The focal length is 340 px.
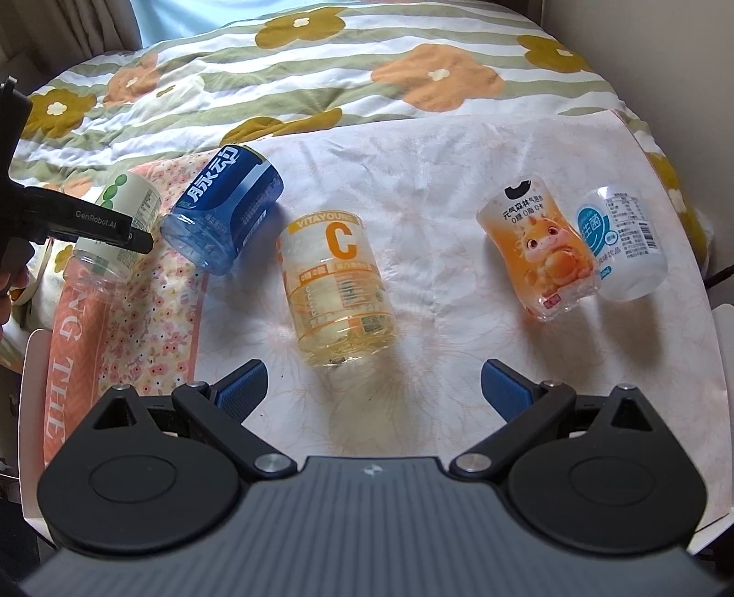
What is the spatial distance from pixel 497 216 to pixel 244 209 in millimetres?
173

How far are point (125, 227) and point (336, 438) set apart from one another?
0.19 meters

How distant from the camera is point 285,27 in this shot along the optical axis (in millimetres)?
759

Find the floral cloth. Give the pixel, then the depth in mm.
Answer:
(152, 330), 235 mm

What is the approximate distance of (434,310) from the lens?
0.751 ft

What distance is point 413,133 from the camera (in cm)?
30.3

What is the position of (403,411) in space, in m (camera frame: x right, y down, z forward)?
(0.020, 0.081, 0.203)

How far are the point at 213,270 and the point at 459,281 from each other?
183 millimetres

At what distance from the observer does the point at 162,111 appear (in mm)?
671

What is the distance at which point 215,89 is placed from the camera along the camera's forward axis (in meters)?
0.68

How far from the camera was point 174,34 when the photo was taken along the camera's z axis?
99.9cm

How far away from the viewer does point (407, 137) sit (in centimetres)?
30.1

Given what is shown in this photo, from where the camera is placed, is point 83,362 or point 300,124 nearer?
point 83,362

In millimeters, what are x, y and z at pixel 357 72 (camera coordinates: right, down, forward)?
(-30, -459, 651)

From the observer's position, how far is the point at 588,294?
0.603 feet

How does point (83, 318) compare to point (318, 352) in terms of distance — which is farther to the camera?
point (83, 318)

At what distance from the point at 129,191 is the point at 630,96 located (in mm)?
1144

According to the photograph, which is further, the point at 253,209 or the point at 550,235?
the point at 253,209
